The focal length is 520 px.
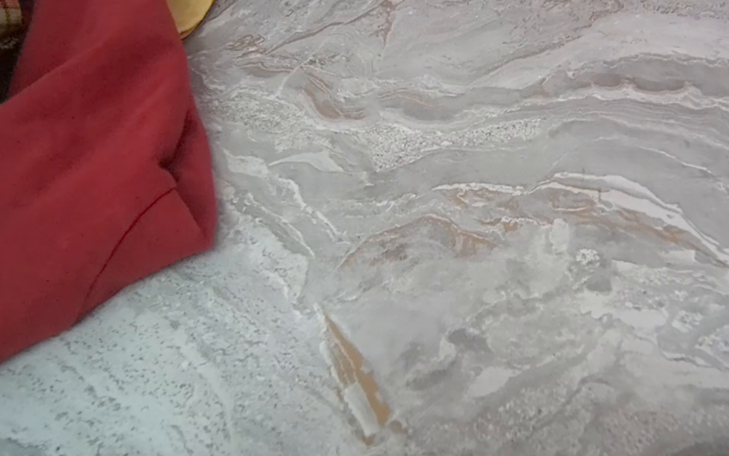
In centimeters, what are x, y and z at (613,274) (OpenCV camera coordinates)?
(10.1, 1.8, 19.7)

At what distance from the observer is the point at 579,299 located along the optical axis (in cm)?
19.4

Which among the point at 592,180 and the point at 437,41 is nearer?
the point at 592,180

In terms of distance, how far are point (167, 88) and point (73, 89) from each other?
38mm

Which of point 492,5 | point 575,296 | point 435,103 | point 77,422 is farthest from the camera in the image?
point 492,5

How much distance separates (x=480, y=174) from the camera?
245 millimetres

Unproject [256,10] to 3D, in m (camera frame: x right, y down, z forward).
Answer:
(-0.071, -0.143, 0.384)

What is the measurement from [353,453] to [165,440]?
6.6 centimetres

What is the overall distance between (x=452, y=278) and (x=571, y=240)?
0.176 feet

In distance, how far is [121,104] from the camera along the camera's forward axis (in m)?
0.282

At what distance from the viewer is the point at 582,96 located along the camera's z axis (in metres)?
0.264

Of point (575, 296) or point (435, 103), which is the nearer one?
point (575, 296)

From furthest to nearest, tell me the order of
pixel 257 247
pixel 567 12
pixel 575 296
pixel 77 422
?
pixel 567 12 > pixel 257 247 > pixel 77 422 > pixel 575 296

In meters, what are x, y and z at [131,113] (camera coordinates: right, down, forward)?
(-0.106, -0.052, 0.276)

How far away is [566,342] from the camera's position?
0.186 m

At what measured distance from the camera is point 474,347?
0.636ft

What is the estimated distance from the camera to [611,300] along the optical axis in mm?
191

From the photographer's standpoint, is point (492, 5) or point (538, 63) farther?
point (492, 5)

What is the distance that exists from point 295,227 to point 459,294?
8.4 cm

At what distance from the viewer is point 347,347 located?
20.8cm

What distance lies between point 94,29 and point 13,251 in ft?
0.417

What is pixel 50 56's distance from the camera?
31.8 centimetres

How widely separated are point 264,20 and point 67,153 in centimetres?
16.3
